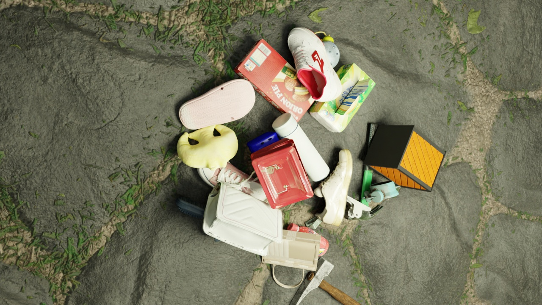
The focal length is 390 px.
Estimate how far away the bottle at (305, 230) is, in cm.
121.0
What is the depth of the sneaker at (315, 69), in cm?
108.5
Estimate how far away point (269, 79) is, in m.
1.093
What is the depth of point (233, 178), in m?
1.059
